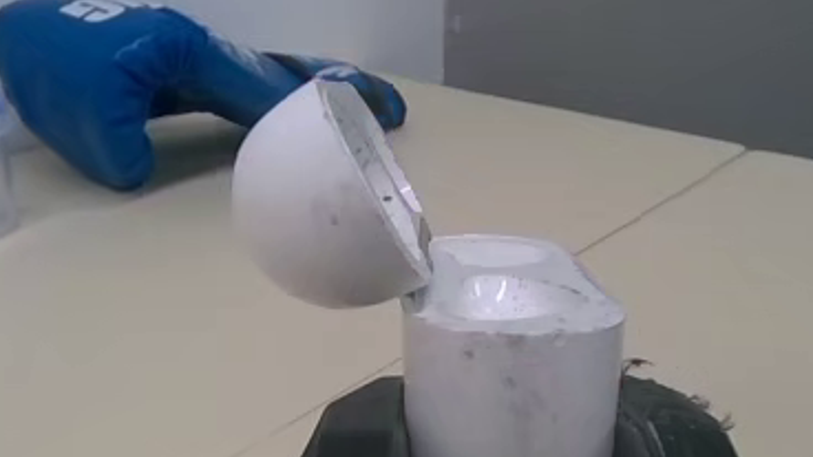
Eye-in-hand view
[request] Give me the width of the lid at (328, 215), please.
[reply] 1.5 cm
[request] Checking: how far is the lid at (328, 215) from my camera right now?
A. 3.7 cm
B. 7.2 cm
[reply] B
